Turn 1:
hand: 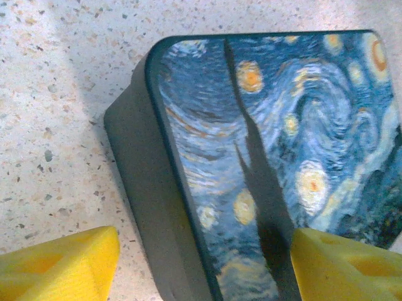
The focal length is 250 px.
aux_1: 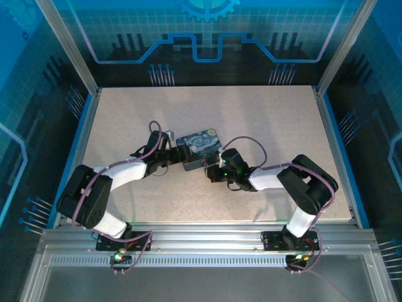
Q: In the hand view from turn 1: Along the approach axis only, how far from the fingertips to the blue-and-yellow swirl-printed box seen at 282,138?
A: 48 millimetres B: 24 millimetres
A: B
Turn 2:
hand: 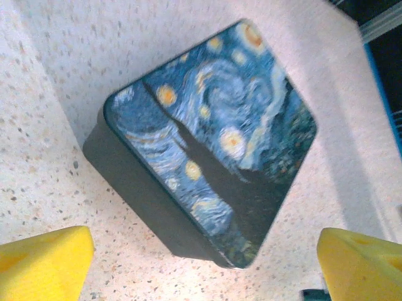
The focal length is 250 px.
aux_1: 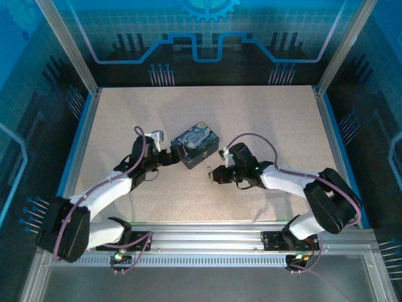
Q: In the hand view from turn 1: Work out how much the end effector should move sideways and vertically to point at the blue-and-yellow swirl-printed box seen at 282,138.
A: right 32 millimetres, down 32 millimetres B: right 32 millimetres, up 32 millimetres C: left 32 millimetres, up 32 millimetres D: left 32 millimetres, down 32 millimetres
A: B
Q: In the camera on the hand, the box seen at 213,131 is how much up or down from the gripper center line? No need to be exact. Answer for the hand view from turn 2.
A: Up 11 millimetres
